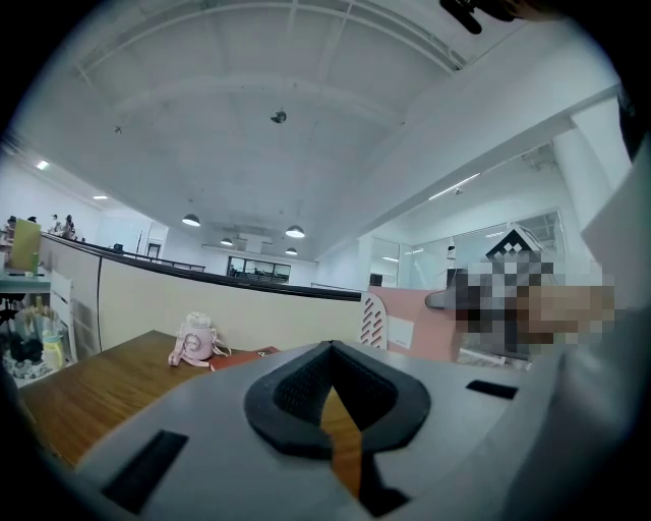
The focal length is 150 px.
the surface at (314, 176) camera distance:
11 ft.
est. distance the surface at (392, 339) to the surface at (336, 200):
15 ft.
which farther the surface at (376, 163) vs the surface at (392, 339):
The surface at (376, 163).
